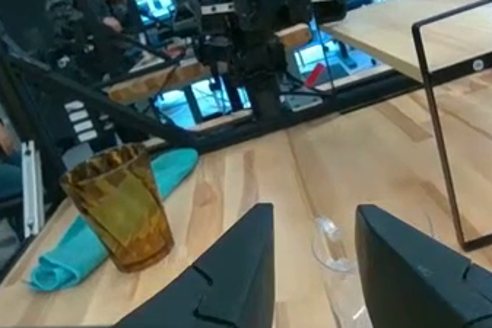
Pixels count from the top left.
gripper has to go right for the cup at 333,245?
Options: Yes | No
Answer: Yes
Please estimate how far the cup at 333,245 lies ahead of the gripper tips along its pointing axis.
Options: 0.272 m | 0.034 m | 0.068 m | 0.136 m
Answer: 0.272 m
